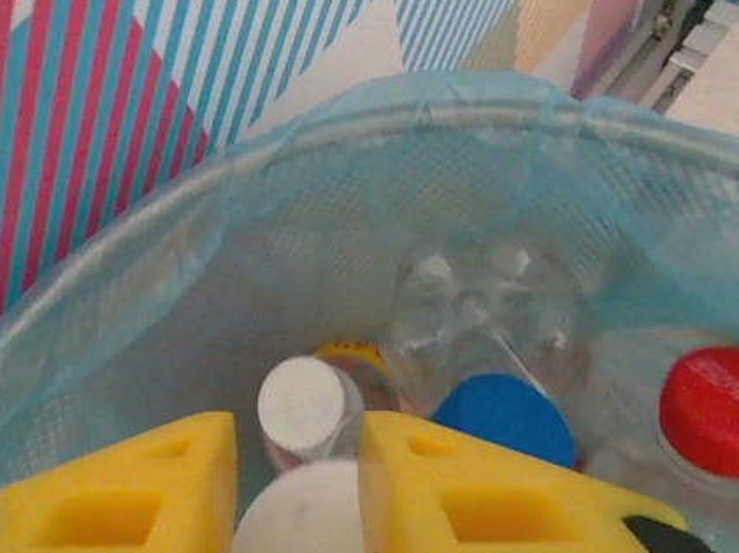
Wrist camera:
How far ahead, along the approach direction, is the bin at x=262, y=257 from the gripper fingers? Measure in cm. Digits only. 11.6
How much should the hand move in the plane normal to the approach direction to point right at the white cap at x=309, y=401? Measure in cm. right: 0.5 / down: 8.3
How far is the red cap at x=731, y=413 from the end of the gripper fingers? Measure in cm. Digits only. 13.4
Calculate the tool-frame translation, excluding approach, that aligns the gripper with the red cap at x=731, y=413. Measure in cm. right: 10.8 / down: 5.2
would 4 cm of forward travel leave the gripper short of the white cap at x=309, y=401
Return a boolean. true
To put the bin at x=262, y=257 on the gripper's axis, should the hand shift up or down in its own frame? down
